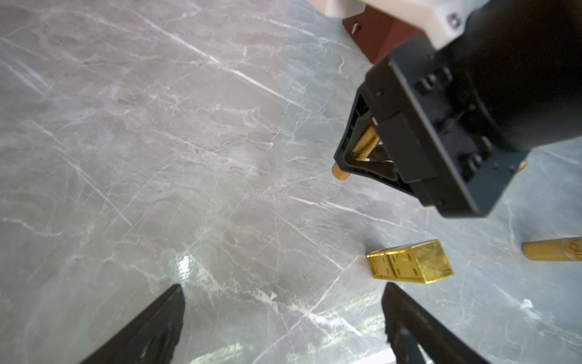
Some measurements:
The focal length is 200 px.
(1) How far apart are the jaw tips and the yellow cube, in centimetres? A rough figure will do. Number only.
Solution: 10
